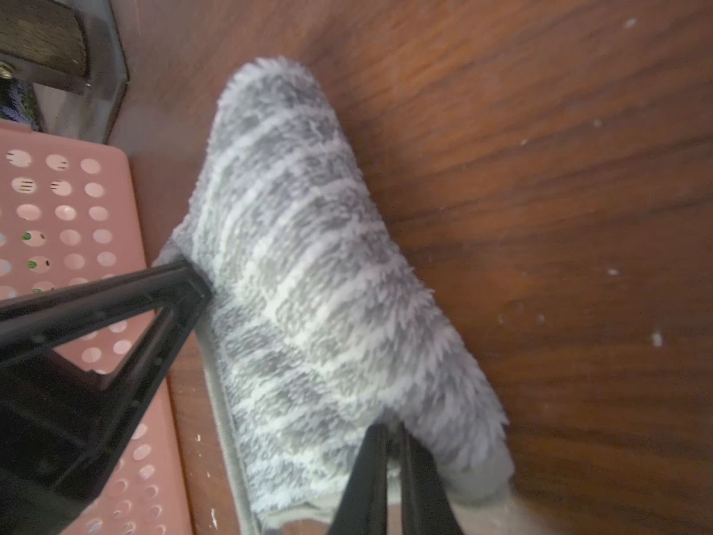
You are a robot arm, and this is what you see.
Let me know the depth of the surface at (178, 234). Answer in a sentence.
I'd say 14.5 centimeters.
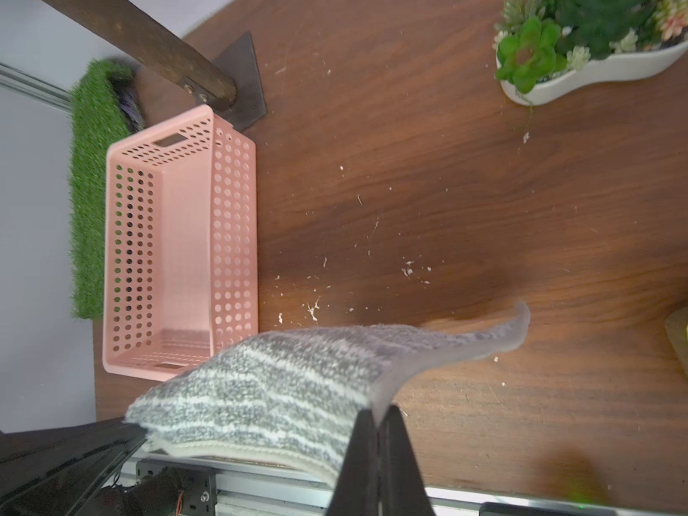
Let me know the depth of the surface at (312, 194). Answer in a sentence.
I'd say 40.7 centimeters.
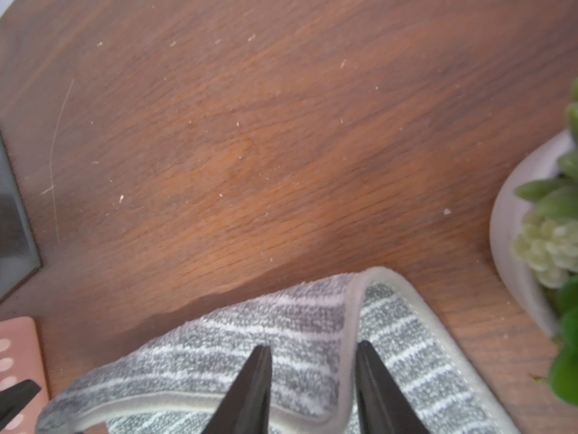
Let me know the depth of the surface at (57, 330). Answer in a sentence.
I'd say 23.0 centimeters.
